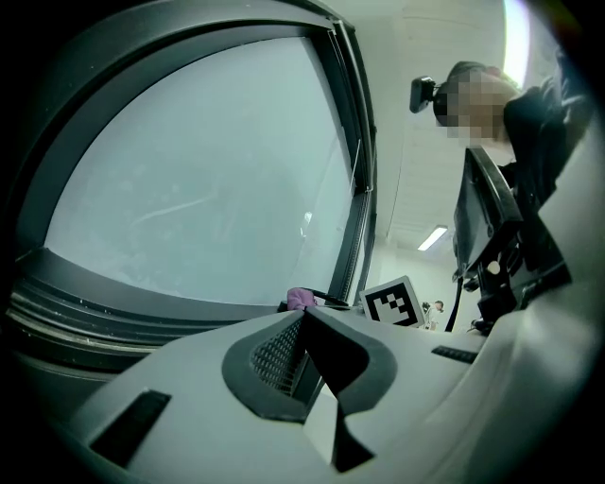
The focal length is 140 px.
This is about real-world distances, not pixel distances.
Query: how far the spot at pixel column 406, row 135 from the spot at pixel column 378, row 182
Result: 0.79 m
Query: how far the spot at pixel column 218, row 270 from the spot at pixel column 369, row 312
Result: 0.21 m
Query: how far the spot at pixel column 427, row 167 from the spot at pixel column 259, row 114
Result: 2.52 m
